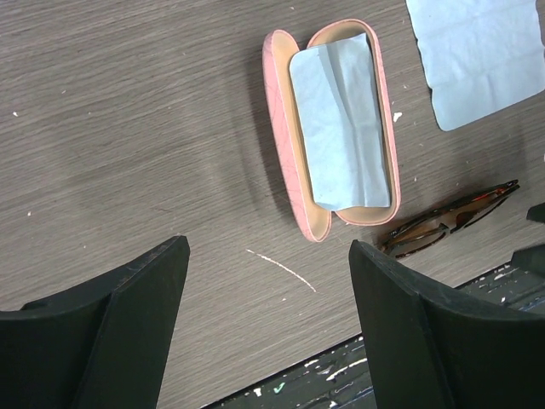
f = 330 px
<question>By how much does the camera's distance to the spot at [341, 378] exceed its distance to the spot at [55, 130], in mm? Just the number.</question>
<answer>90</answer>
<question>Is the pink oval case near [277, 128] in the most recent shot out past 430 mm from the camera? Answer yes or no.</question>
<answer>No.</answer>
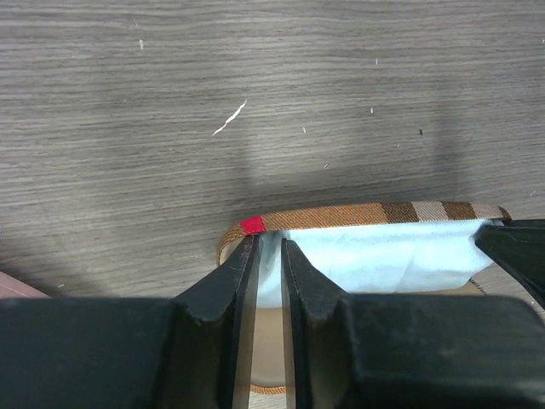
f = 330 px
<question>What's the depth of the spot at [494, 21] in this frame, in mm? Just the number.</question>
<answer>202</answer>
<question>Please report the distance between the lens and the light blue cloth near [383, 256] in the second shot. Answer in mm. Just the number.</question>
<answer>179</answer>
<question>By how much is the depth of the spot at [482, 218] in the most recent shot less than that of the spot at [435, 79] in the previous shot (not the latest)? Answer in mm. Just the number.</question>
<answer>146</answer>
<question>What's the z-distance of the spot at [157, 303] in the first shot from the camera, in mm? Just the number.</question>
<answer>109</answer>
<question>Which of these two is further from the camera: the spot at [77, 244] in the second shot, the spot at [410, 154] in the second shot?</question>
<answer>spot at [410, 154] in the second shot</answer>
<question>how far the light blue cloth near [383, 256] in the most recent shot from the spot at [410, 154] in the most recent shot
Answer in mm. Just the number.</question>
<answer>70</answer>
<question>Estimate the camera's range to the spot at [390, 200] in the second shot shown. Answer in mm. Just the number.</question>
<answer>209</answer>
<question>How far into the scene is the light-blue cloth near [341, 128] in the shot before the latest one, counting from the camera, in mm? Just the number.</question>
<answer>281</answer>
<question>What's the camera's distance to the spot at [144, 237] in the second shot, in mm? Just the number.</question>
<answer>181</answer>
